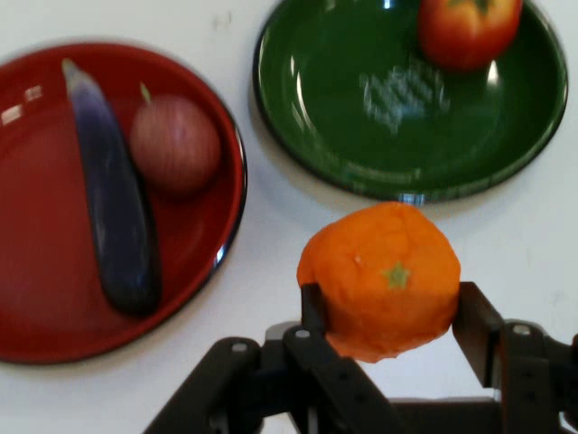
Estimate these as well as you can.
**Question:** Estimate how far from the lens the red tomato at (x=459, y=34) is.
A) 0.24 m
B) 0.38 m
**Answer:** B

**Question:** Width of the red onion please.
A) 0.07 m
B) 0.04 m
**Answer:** A

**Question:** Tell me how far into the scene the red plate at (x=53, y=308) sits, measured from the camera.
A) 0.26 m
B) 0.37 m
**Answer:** B

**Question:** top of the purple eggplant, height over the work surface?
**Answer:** 0.04 m

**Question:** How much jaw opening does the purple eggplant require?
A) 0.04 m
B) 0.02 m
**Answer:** A

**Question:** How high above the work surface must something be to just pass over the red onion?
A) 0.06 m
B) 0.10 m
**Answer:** A

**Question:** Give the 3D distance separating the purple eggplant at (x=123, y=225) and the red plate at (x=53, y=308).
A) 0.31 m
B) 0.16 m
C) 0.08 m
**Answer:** C

